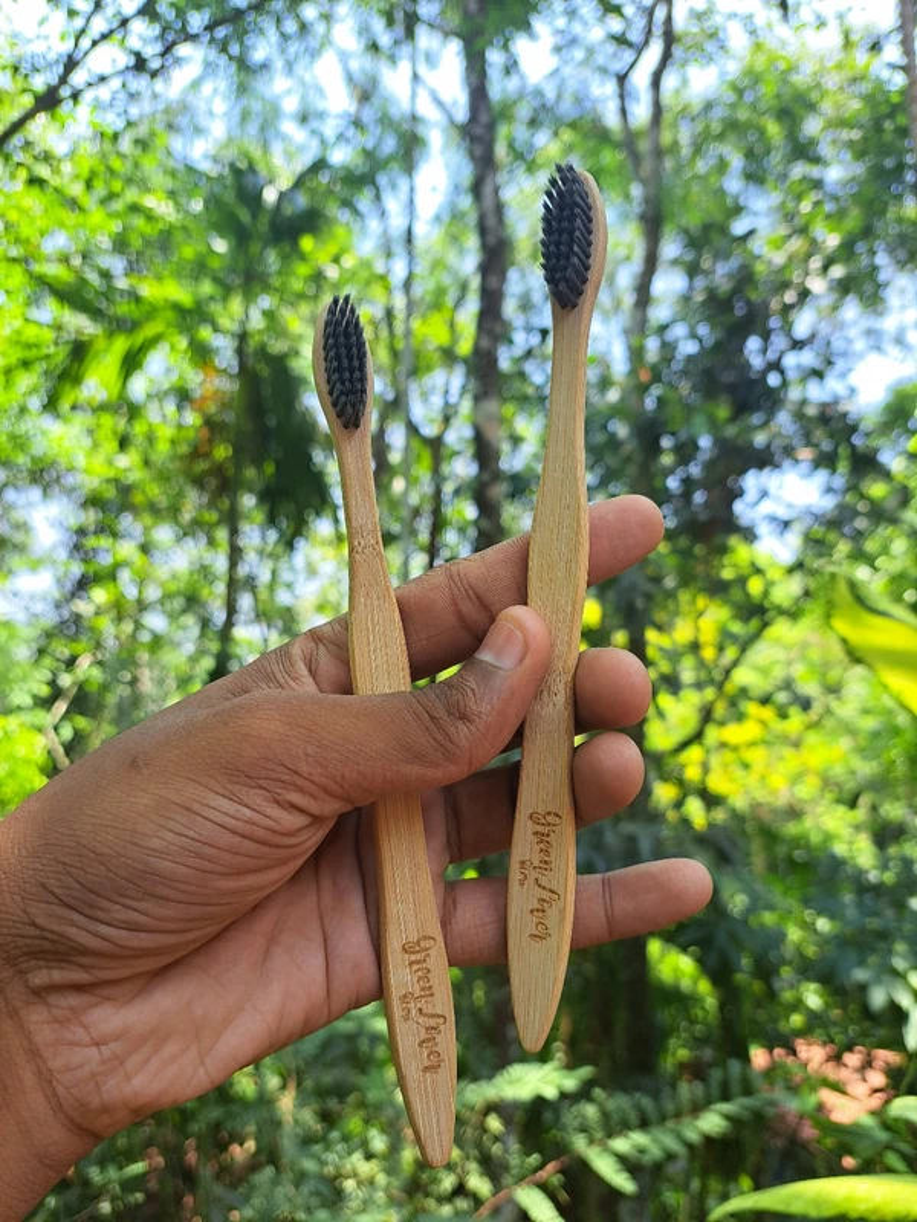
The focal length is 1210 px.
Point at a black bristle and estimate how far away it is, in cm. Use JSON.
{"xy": [566, 235], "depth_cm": 24.5}
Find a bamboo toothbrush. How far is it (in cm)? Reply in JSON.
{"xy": [563, 617], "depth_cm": 24.6}
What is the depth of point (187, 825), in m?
0.225
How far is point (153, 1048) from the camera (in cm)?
24.5
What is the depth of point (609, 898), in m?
0.267
